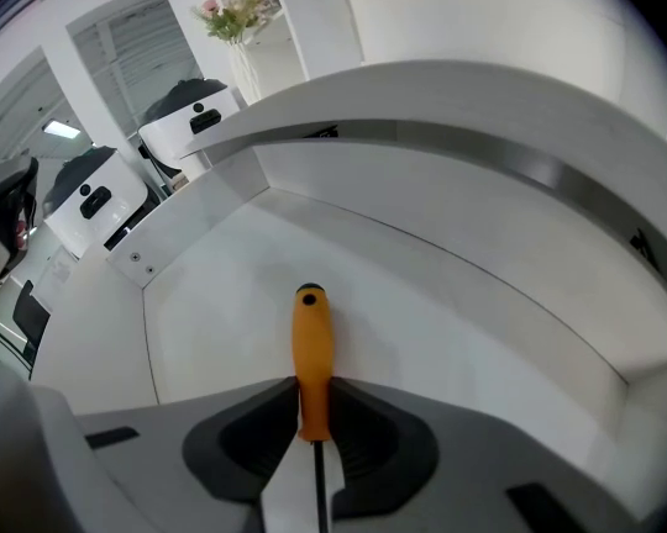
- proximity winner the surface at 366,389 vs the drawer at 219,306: The surface at 366,389.
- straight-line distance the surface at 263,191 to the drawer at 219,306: 229 millimetres.
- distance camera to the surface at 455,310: 133 millimetres.
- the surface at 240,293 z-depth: 177 millimetres.
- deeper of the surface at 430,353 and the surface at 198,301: The surface at 198,301.
